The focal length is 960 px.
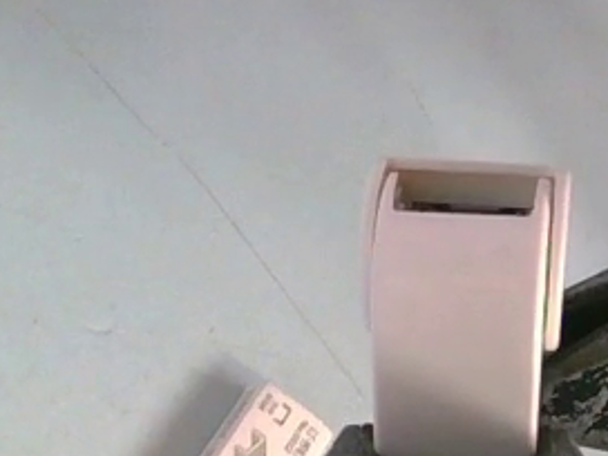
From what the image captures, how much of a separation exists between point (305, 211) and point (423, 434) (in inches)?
10.31

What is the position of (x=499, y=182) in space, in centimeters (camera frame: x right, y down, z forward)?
(2.6, -0.6, 12.4)

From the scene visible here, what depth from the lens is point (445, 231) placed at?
11.7 centimetres

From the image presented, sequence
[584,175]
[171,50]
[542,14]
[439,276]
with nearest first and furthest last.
1. [439,276]
2. [171,50]
3. [584,175]
4. [542,14]

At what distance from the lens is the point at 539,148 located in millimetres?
453

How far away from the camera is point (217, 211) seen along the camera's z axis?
367 mm

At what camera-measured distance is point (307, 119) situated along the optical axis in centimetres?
40.2

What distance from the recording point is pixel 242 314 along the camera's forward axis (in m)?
0.35

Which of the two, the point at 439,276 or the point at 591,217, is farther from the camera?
the point at 591,217

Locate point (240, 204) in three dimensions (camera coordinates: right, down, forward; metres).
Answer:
(-0.022, -0.008, 0.372)

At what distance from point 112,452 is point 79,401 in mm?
19

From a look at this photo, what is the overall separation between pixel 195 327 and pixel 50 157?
0.07 meters

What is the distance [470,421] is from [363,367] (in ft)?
0.81

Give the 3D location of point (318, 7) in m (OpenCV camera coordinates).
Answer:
(0.008, -0.093, 0.428)

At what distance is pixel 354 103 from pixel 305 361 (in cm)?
11.8

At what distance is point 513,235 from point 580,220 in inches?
13.67

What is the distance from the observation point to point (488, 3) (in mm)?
477

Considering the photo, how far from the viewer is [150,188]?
14.16 inches

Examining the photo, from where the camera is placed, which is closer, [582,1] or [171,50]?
[171,50]

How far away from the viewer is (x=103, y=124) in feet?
1.19

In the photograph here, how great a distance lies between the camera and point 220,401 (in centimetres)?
33.7

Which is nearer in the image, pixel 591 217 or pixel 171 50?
pixel 171 50

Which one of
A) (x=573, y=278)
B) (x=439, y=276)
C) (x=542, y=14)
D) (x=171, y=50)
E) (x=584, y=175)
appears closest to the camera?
(x=439, y=276)
